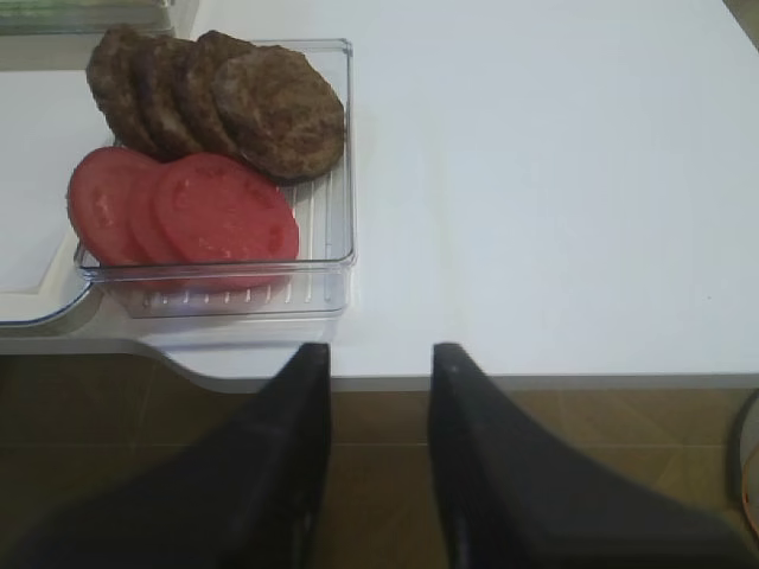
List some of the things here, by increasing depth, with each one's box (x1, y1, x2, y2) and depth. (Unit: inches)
- red tomato slice: [68, 147, 159, 266]; 11.3 in
- red tomato slice: [128, 166, 185, 264]; 11.4 in
- red tomato slice: [154, 154, 299, 262]; 12.3 in
- brown burger patty: [87, 26, 164, 159]; 12.6 in
- clear plastic tray: [75, 40, 356, 319]; 12.9 in
- brown burger patty: [176, 31, 255, 158]; 13.2 in
- brown burger patty: [133, 36, 203, 159]; 13.2 in
- brown burger patty: [212, 46, 345, 183]; 14.0 in
- white tray: [0, 71, 109, 326]; 16.1 in

